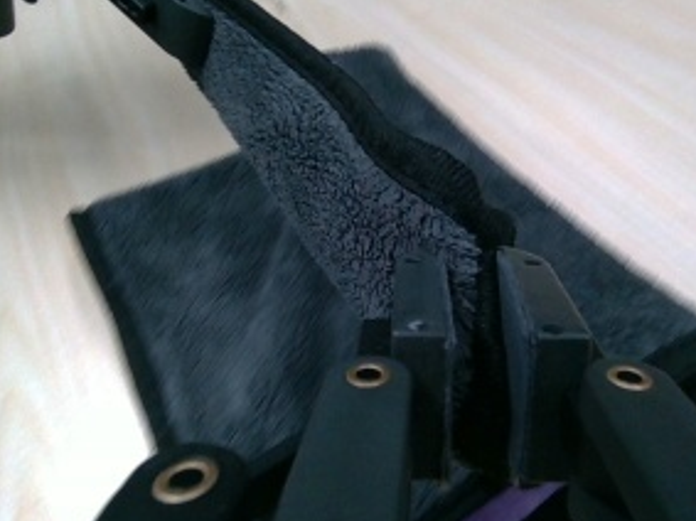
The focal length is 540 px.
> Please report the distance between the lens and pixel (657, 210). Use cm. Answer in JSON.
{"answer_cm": 20.1}
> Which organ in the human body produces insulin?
The pancreas.
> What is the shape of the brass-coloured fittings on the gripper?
Circular, like rings.
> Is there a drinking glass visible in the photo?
No, there is not.
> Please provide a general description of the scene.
A dark grey, fuzzy cloth with black edging lies on a pale, wood-grained surface, with part of it lifted and folded over. Black gripper jaws in the foreground are positioned around the raised edge of the fabric. Another dark device is partly visible at the upper left, near the other end of the lifted edge.
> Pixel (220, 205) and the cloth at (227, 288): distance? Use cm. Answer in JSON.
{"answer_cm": 4.7}
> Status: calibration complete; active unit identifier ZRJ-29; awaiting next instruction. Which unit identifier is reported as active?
ZRJ-29
